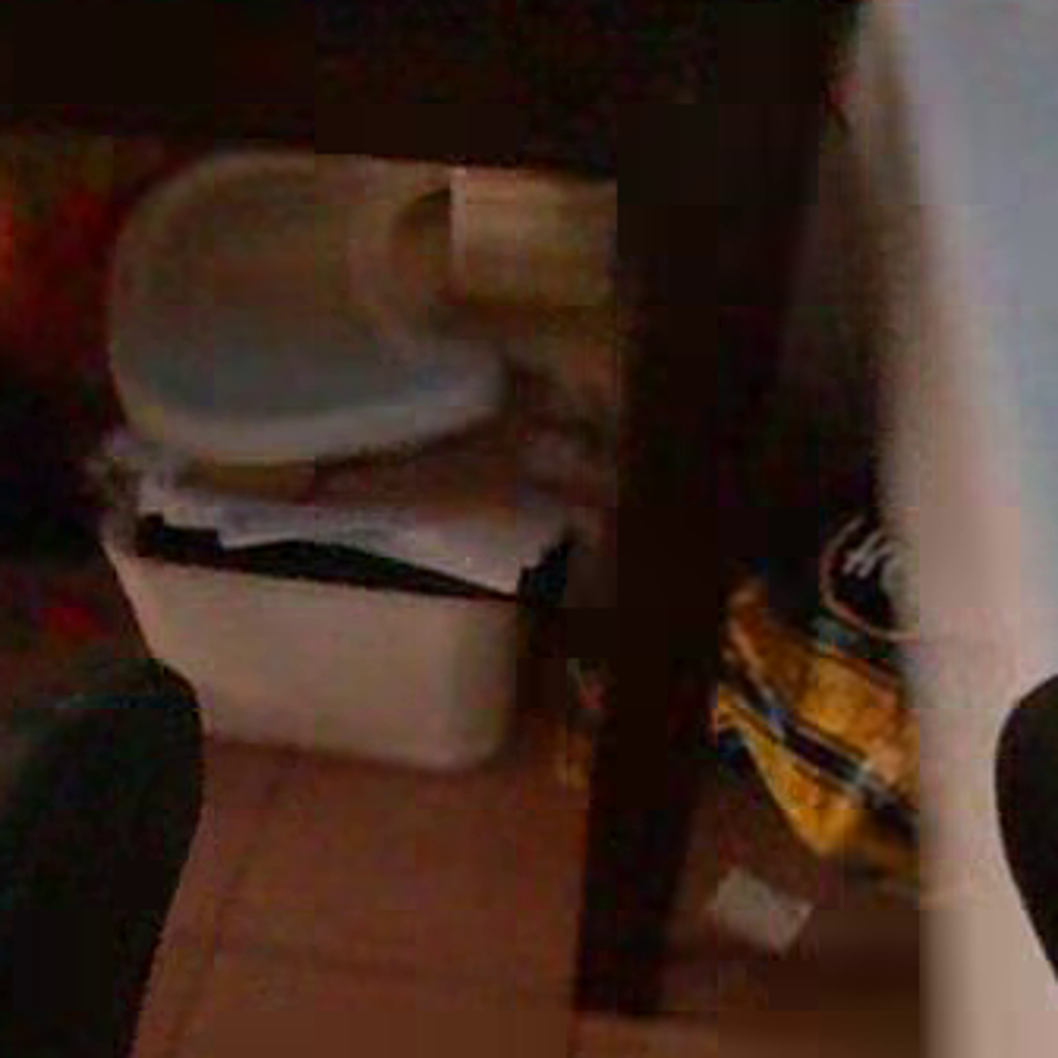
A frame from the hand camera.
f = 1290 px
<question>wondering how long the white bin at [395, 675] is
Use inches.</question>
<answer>10.8 inches</answer>
